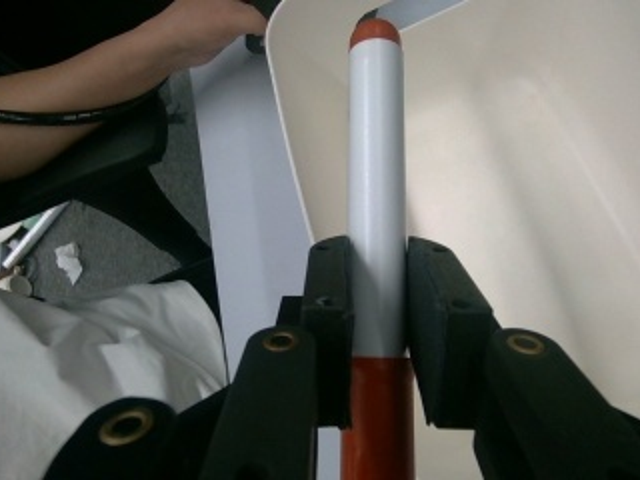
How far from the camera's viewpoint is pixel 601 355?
258 millimetres

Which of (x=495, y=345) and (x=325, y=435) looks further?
(x=325, y=435)

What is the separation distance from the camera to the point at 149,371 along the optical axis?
0.400 meters

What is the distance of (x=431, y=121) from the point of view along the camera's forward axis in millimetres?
342

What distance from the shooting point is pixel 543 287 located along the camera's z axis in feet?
0.915

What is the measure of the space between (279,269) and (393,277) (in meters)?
0.269

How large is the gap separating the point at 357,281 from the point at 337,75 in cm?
23.5

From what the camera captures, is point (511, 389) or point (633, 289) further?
point (633, 289)

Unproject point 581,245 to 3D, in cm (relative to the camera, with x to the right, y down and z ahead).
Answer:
(17.1, 0.3, 27.8)

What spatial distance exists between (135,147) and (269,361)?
39.9 centimetres

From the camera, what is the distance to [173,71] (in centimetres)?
40.1

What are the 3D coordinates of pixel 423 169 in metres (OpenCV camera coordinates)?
(0.080, -0.055, 0.335)

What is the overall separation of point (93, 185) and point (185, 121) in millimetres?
1063

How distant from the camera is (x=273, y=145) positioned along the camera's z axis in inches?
15.70

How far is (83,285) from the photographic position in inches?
51.57

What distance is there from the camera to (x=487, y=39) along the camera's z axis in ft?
0.977

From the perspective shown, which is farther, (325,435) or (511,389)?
(325,435)

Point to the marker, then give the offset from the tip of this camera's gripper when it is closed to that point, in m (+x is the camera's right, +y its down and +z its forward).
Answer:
[375, 171], offset (0.001, -0.023, -0.010)
